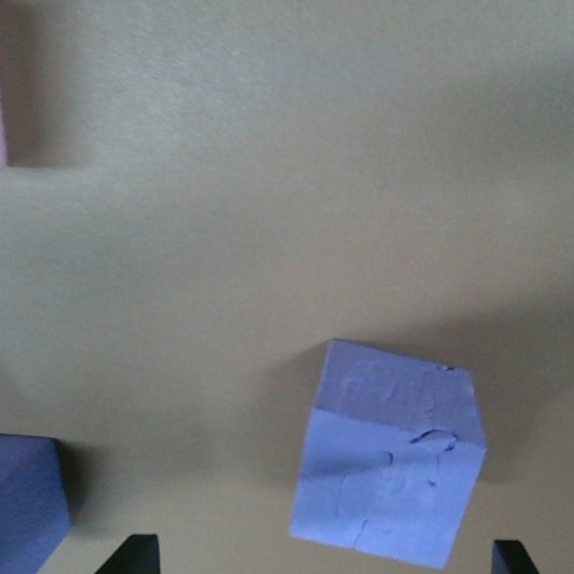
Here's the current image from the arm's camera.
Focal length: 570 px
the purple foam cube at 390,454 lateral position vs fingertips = 2.0 cm to the right
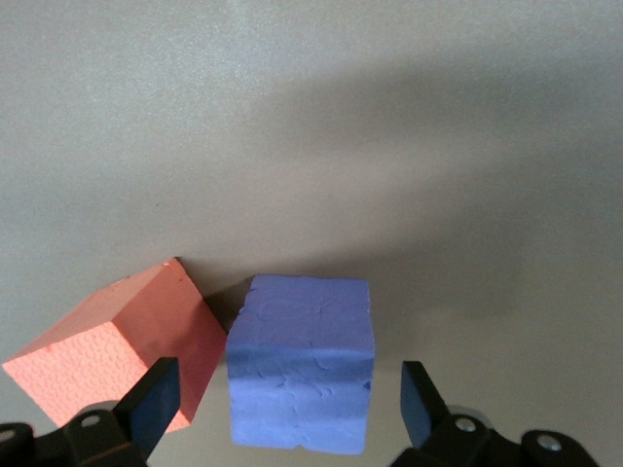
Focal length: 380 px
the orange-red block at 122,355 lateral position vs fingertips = 6.7 cm to the left
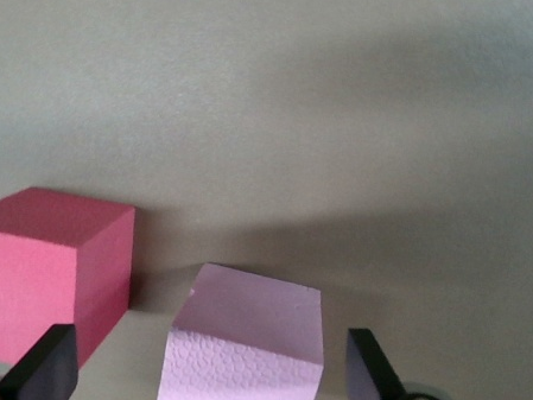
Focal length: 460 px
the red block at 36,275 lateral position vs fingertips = 7.2 cm to the left
